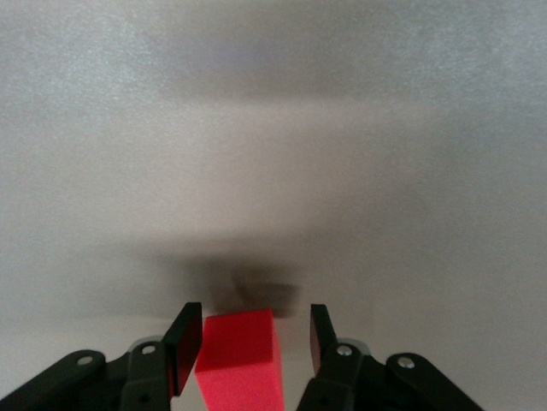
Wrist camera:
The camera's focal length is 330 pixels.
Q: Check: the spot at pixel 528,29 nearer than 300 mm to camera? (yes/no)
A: Yes
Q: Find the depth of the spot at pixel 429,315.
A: About 171 mm
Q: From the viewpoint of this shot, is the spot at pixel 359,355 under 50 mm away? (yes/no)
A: No
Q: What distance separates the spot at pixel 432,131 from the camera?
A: About 134 mm
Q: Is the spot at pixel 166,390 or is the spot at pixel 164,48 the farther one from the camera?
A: The spot at pixel 164,48
